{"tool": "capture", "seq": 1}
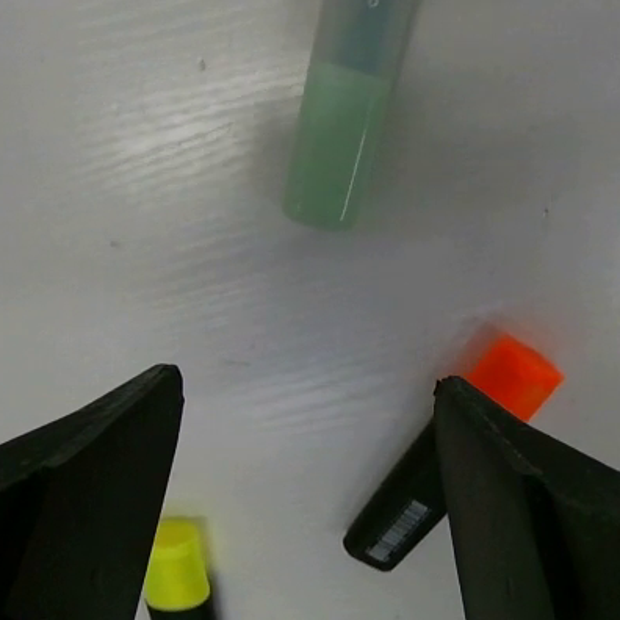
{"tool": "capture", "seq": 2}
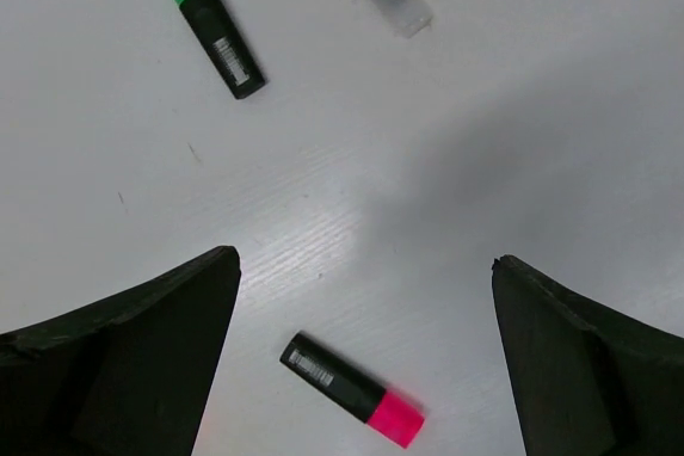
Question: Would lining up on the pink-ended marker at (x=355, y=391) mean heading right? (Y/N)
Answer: N

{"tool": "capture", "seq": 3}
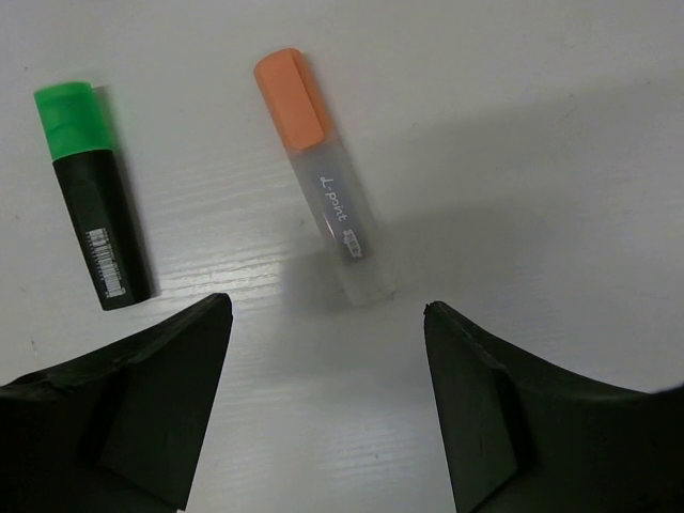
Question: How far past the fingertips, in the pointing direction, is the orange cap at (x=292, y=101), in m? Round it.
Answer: Approximately 0.09m

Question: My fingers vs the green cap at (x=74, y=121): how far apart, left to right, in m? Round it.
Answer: Left 0.12m

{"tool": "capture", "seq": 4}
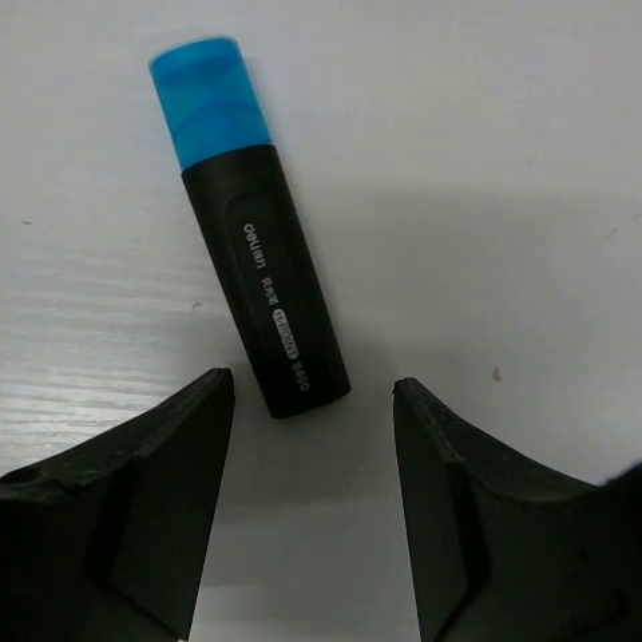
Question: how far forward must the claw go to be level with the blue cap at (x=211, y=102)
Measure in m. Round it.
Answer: Approximately 0.05m

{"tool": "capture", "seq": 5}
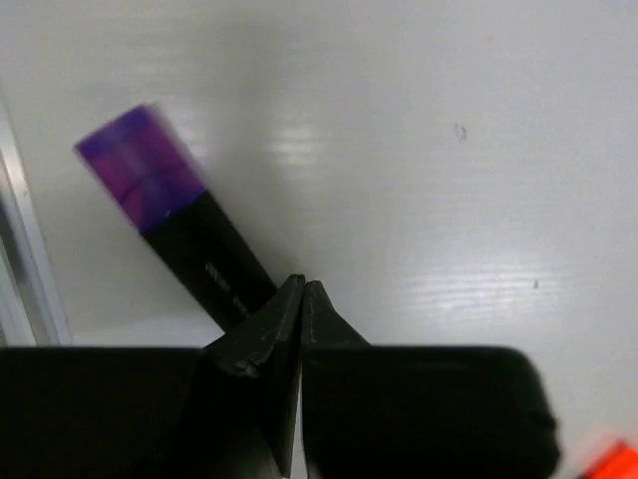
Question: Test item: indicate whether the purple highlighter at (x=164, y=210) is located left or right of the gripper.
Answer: Left

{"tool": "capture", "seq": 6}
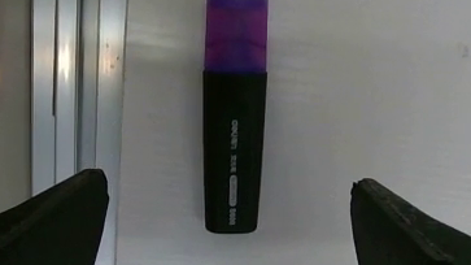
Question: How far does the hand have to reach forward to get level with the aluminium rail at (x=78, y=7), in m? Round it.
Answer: Approximately 0.10m

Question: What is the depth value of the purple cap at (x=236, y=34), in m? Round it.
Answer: Approximately 0.21m

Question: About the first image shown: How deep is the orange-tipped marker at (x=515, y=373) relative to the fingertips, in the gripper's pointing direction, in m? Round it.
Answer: Approximately 0.03m

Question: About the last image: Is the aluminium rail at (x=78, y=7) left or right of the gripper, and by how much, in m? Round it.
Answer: Left 0.07m

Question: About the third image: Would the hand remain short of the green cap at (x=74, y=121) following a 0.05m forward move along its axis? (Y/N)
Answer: Y

